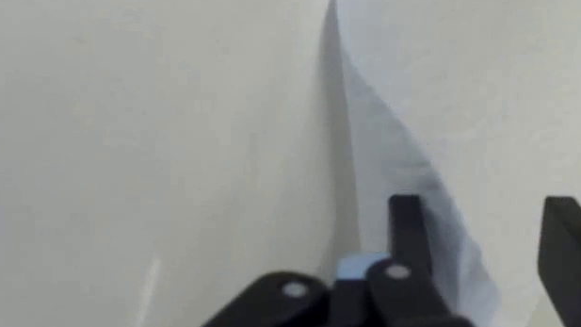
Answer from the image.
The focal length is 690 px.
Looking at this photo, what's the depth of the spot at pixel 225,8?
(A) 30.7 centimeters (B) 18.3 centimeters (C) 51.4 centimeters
B
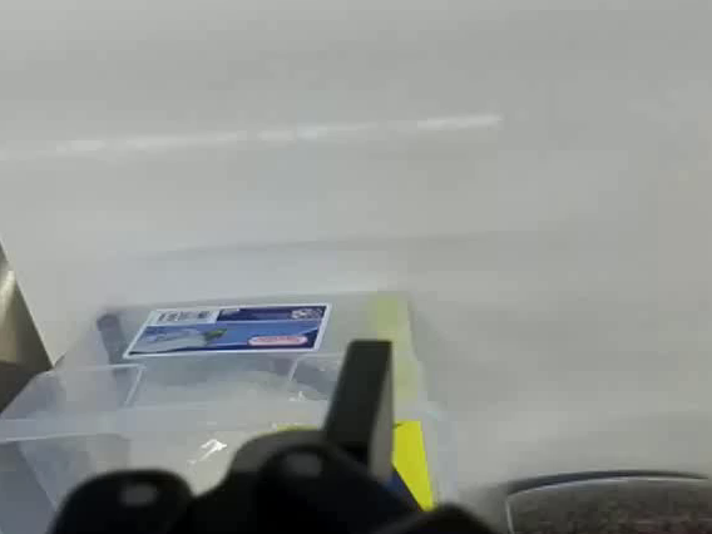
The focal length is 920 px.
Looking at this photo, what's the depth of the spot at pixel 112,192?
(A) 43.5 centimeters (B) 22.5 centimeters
A
